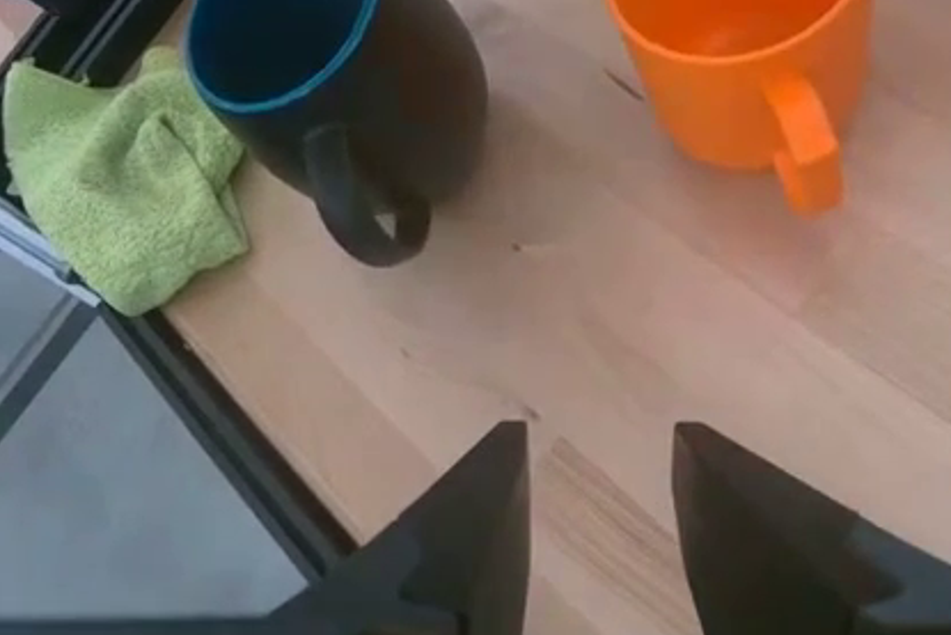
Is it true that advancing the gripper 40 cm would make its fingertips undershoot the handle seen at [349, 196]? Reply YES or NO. NO
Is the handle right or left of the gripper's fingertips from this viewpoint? left
